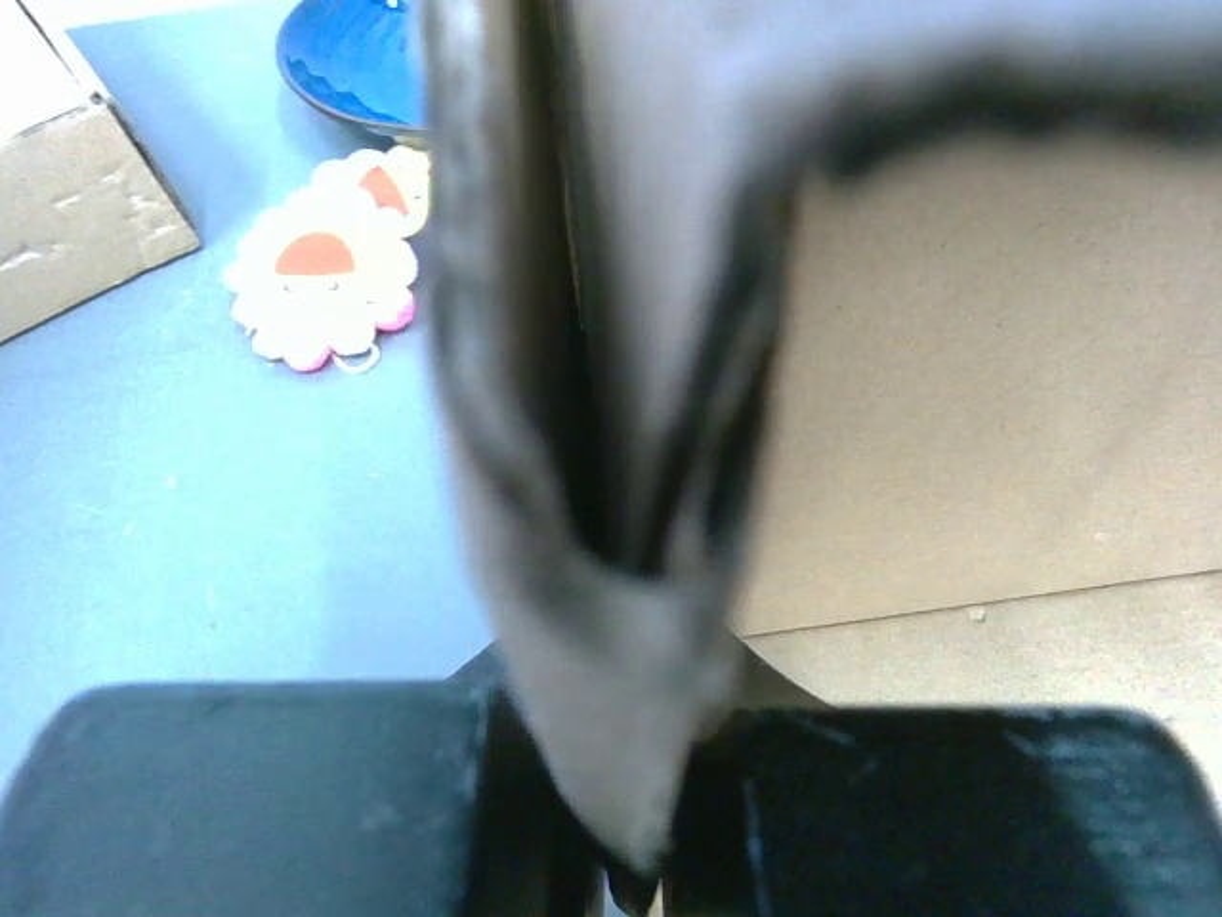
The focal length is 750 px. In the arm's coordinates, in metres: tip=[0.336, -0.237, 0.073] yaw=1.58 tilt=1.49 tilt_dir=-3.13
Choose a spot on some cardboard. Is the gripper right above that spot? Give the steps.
Cardboard: pixel (90, 218)
Spot straight below the gripper: (635, 660)
Error right in the image ≈ -0.198 m
Error up in the image ≈ 0.154 m
Image right, in the arm's axes = (cos(yaw), sin(yaw)) = (cos(1.58), sin(1.58)) = (-0.009, 1.000)
Image up, in the arm's axes = (-sin(yaw), cos(yaw)) = (-1.000, -0.009)
Move = error right × image right + error up × image up = -0.198 × (-0.009, 1.000) + 0.154 × (-1.000, -0.009) = (-0.152, -0.199) m
Goal = tip + move = (0.336, -0.237) + (-0.152, -0.199) = (0.184, -0.436) m
Length of the move = √((-0.152)² + (-0.199)²) = 0.250 m
Lined up (within 0.02 m)? 0.250 ≥ 0.02, so no
